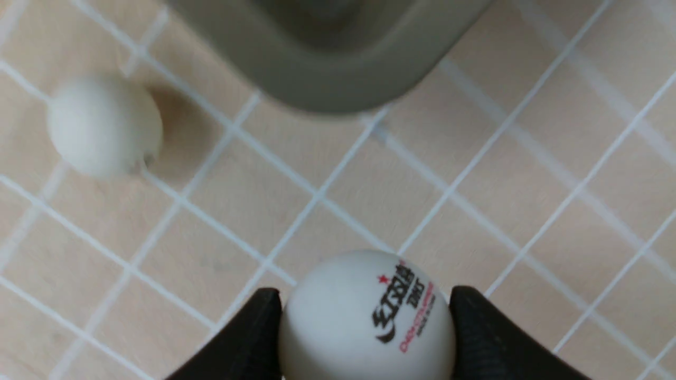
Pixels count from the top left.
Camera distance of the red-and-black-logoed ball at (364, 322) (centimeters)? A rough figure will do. Approximately 10 centimeters
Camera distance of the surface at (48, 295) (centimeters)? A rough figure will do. Approximately 22 centimeters
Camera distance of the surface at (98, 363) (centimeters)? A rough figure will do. Approximately 23 centimeters
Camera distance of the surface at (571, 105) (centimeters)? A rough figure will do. Approximately 22 centimeters
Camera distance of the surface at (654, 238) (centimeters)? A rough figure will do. Approximately 24 centimeters
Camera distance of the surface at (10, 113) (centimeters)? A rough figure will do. Approximately 20 centimeters
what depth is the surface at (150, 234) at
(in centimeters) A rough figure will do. Approximately 22 centimeters
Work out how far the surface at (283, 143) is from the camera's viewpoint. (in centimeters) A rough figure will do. Approximately 21 centimeters
